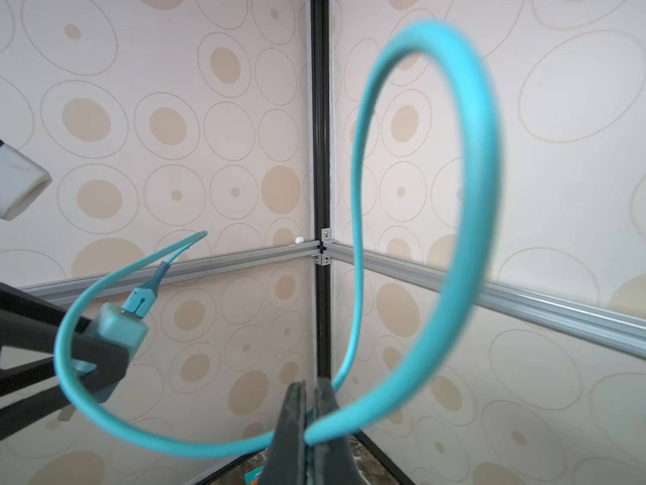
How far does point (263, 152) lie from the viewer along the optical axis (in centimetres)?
58.2

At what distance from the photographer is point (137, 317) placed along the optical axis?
0.170 m

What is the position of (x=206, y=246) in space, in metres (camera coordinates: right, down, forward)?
(-0.235, 0.008, 0.536)

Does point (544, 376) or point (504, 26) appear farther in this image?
point (544, 376)

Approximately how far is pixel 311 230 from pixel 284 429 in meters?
0.629

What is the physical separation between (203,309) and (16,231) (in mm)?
303

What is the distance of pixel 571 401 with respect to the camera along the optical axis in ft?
1.200

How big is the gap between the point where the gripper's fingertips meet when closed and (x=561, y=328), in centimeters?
37.5

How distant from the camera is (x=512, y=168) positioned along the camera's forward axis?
374mm

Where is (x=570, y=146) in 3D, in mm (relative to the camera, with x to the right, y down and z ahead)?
(286, -105, 327)

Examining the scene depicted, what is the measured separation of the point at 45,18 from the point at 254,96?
313 mm

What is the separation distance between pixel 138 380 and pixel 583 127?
2.483 feet

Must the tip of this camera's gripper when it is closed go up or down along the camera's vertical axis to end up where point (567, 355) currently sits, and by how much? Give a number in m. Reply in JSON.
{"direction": "down", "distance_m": 0.084}

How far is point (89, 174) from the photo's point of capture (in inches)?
15.98

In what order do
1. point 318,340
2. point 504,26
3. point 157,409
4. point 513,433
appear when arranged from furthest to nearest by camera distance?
1. point 318,340
2. point 157,409
3. point 513,433
4. point 504,26

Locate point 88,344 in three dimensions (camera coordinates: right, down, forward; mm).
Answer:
(-126, 51, 140)

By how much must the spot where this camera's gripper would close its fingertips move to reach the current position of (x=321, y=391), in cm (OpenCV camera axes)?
(0.5, -0.6, -1.0)

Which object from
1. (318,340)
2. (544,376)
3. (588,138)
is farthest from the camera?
(318,340)

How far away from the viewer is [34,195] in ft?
0.450

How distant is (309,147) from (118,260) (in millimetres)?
450

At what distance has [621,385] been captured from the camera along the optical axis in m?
0.328

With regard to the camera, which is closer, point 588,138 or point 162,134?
point 588,138

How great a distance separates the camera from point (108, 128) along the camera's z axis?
1.353ft

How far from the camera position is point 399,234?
53.4 cm

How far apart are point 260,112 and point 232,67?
9.1cm

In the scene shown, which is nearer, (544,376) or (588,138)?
(588,138)

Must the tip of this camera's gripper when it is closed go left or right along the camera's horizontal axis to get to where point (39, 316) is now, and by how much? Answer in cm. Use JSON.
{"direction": "left", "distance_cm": 17.4}
